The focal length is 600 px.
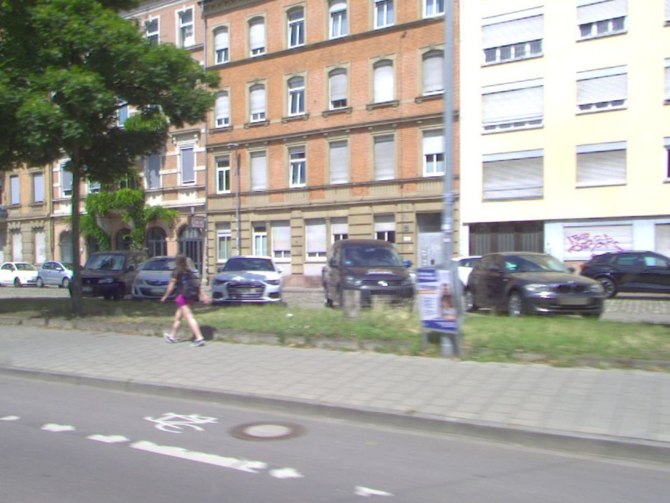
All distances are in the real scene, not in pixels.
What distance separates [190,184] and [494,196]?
16.8m

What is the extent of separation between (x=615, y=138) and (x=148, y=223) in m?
24.5

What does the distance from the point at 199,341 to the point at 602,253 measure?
18517mm

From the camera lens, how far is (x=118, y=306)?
16.0 meters

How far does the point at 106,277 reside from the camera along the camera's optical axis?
742 inches

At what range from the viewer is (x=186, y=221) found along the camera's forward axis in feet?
109

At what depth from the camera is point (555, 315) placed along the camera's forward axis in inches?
461

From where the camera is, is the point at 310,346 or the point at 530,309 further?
the point at 530,309

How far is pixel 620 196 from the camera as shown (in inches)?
917

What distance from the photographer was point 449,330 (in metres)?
8.46

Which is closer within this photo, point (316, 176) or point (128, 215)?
point (316, 176)

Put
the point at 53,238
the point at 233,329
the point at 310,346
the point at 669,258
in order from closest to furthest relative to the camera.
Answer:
the point at 310,346 → the point at 233,329 → the point at 669,258 → the point at 53,238

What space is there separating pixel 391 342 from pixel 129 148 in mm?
9183

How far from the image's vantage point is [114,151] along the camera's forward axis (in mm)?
14233

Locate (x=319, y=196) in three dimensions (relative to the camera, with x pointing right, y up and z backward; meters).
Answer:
(-0.79, 2.55, -29.34)

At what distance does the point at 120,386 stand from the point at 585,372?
6070 mm

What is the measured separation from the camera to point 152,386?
25.1ft

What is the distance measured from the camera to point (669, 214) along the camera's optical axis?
22572 mm

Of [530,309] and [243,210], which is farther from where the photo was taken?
[243,210]

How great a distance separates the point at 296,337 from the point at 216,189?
23.7 m

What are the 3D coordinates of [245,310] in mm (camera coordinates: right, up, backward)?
(-2126, -1346, -13971)

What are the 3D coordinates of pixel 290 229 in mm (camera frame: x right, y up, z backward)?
(-2293, 1058, -30389)

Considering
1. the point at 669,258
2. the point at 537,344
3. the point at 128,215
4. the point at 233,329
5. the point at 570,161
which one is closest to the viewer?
the point at 537,344
